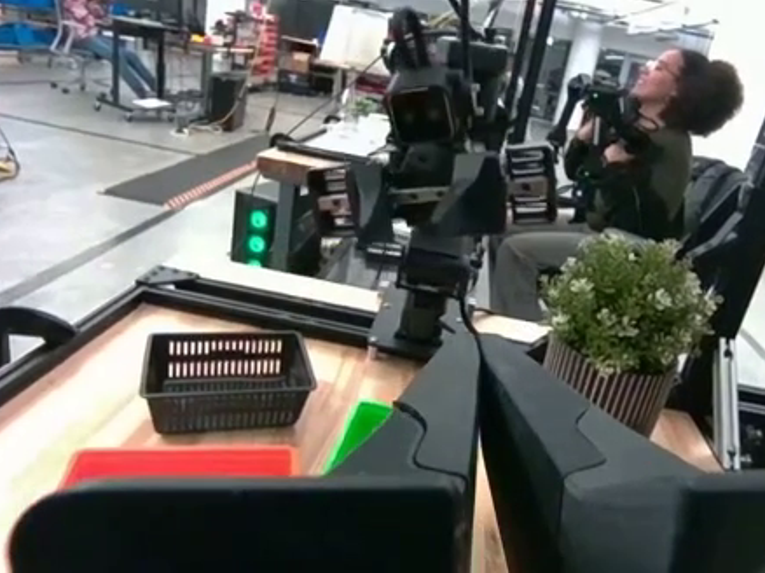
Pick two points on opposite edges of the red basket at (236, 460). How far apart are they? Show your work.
Actual size: about 16.0 cm
Edges: (68, 468), (294, 457)
Apparent size = sqrt((294 - 68)^2 + (468 - 457)^2) = 226 px
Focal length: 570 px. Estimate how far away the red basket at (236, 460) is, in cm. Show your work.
Distance from the camera = focal length * actual size / apparent size = 570 * 16.0 / 226 = 40.4 cm
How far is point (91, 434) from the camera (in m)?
0.508
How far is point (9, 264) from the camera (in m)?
2.591
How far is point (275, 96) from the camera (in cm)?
527.8
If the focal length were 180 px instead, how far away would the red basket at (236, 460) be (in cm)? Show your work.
Distance from the camera = focal length * actual size / apparent size = 180 * 16.0 / 226 = 12.7 cm
